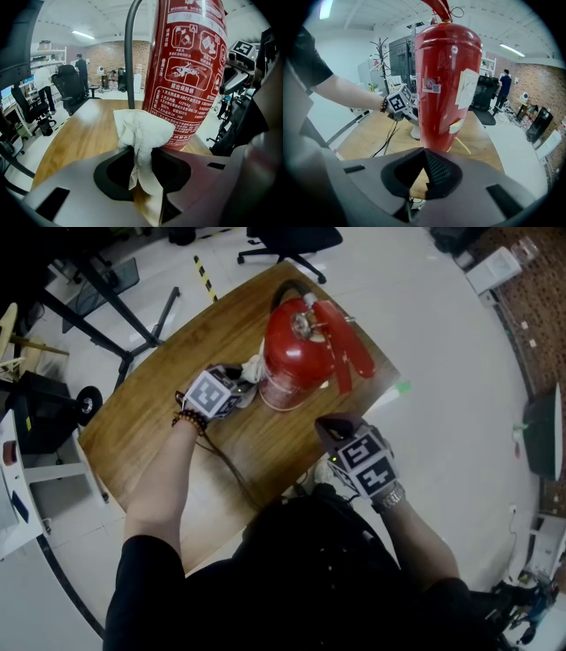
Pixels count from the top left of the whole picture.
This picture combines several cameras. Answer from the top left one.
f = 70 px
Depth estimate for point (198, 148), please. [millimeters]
Estimated at 206 millimeters.
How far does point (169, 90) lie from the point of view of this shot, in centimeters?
Point (169, 90) sits about 7.2 centimeters away.
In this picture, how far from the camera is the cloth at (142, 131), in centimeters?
Its depth is about 8.8 centimeters.
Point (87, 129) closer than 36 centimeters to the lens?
yes
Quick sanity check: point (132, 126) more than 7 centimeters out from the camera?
yes
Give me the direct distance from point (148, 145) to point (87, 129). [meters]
Roughly 0.248 meters in a straight line.
